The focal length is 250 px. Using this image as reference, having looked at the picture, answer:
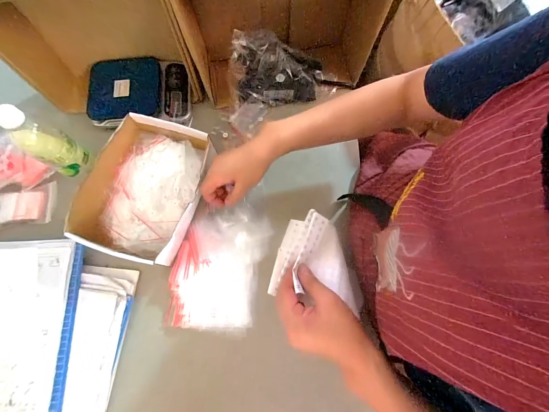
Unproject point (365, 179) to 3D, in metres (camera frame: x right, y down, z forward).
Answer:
(0.168, -0.050, 0.471)

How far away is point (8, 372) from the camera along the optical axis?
0.369 metres

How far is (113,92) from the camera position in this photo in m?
0.514

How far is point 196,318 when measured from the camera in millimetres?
408

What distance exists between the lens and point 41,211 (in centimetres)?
46.4

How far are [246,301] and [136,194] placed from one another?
275 millimetres

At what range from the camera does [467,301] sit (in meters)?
0.189

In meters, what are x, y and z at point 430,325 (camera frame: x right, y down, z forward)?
(0.132, 0.101, 0.215)

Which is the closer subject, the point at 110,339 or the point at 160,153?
the point at 110,339

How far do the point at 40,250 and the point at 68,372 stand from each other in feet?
0.651

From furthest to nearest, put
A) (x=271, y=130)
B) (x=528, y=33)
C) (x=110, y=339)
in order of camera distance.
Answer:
(x=110, y=339), (x=271, y=130), (x=528, y=33)

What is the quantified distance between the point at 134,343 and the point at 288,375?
0.285 metres

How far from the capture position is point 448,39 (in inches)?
18.07

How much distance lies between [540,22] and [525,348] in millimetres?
274

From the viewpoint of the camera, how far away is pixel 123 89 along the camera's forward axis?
1.691 feet

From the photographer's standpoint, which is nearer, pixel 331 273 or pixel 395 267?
pixel 395 267

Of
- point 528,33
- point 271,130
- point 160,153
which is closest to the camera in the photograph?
point 528,33

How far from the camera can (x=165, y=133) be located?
0.484m

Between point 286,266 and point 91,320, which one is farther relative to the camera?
point 91,320

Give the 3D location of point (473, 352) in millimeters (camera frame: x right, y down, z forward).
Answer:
(141, 104, 181)

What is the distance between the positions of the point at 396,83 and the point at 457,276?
0.963 feet

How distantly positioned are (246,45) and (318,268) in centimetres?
38.7

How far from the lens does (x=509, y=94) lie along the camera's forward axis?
21.0 cm
